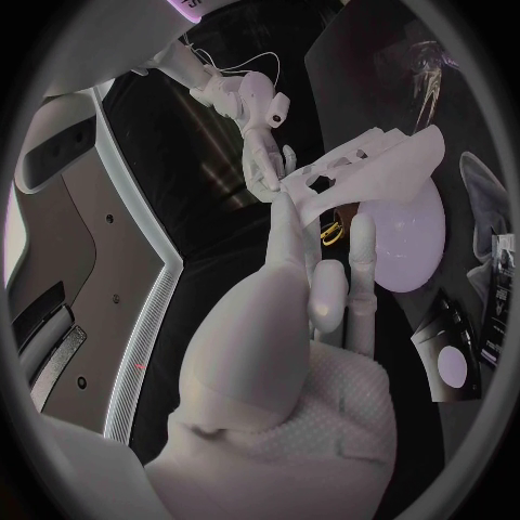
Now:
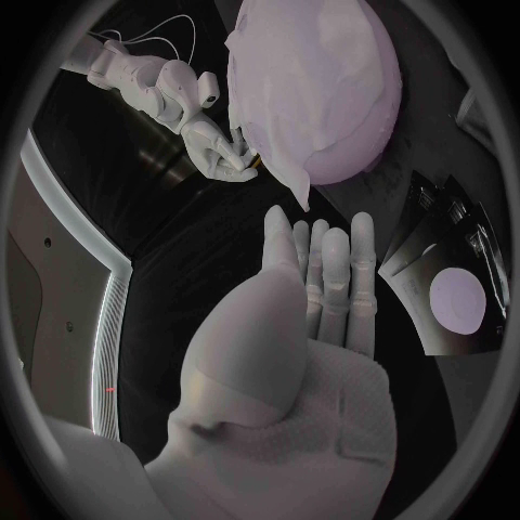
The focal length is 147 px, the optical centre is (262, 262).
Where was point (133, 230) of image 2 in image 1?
[190, 237]
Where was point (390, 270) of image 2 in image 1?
[418, 339]
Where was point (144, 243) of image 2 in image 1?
[197, 251]
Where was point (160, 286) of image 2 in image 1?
[211, 297]
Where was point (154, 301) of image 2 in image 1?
[203, 309]
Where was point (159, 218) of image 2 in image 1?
[217, 234]
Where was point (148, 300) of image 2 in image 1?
[197, 306]
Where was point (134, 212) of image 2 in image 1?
[195, 222]
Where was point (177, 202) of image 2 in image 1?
[236, 224]
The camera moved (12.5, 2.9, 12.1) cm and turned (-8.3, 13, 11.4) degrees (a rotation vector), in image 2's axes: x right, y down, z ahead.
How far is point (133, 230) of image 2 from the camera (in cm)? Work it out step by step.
Same point in image 1: (190, 237)
Lens distortion: too large to triangulate
Depth ≈ 109.2 cm
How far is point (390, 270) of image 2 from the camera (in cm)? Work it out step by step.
Same point in image 1: (418, 339)
Lens distortion: too large to triangulate
Depth ≈ 18.1 cm
